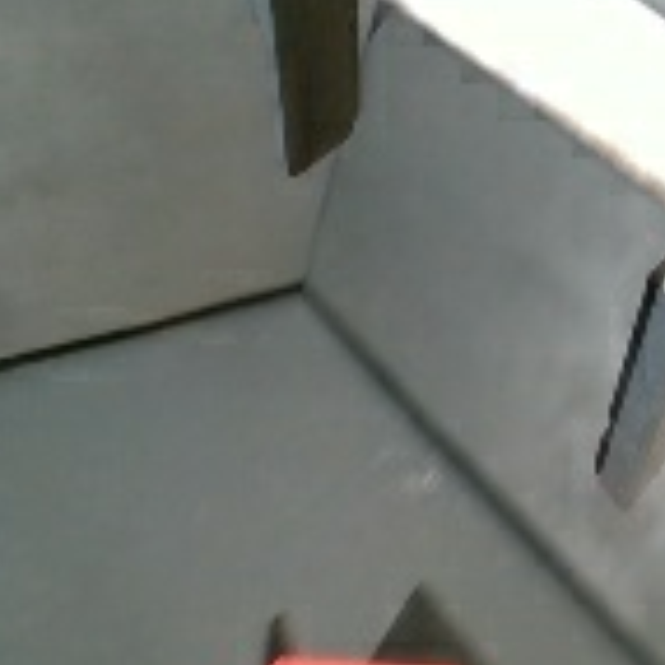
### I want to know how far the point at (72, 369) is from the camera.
476 mm

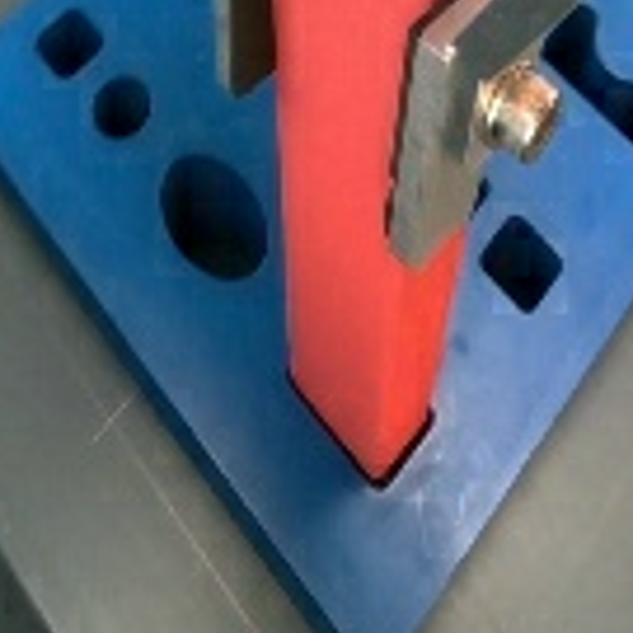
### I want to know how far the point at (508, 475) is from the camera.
233 mm

